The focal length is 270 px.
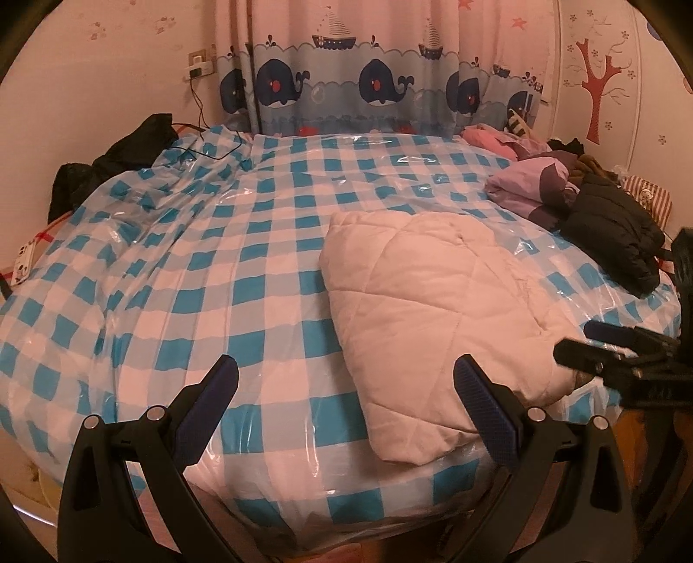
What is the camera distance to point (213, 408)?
0.269ft

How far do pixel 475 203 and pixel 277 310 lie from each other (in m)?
0.608

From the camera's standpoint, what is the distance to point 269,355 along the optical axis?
0.315 metres

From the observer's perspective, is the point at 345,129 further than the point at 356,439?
Yes

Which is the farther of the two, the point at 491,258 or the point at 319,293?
the point at 319,293

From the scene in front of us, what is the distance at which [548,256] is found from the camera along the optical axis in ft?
1.344

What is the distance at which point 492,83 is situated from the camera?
928mm

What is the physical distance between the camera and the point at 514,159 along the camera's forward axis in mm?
862

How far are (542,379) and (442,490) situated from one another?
0.159 metres

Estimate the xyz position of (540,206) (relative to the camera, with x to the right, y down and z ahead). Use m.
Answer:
(0.537, -0.207, 0.562)

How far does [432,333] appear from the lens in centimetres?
19.9

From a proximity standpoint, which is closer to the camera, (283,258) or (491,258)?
(491,258)

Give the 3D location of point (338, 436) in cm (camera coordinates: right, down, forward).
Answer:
(-0.5, 15.6, 23.9)

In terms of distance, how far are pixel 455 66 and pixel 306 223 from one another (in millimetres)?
980

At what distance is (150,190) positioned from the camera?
55.2 cm

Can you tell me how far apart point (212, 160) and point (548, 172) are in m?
1.021

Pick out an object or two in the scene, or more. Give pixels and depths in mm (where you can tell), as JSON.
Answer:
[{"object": "whale curtain", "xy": [377, 93], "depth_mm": 972}, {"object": "blue-checked bed", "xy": [260, 243], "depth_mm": 517}, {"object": "black jacket", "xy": [606, 234]}]
